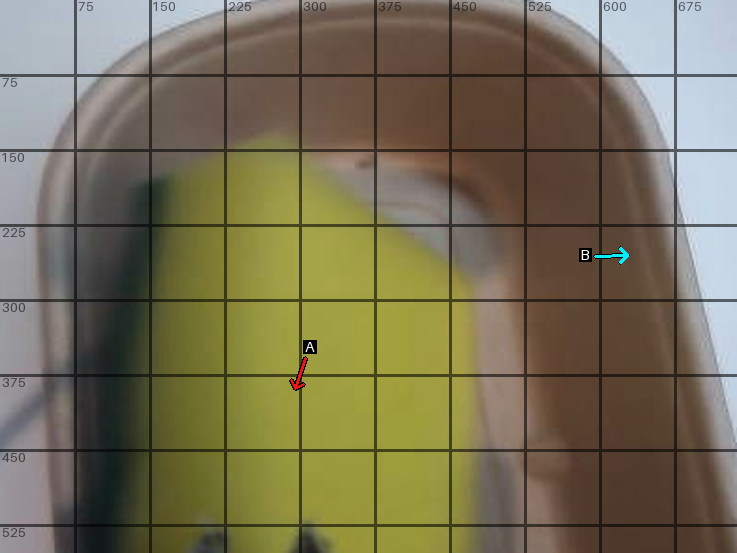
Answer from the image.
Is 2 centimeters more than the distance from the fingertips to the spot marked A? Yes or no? no
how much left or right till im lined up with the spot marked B right by 6.3 centimeters
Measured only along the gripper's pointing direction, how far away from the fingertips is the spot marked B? 7.3 centimeters
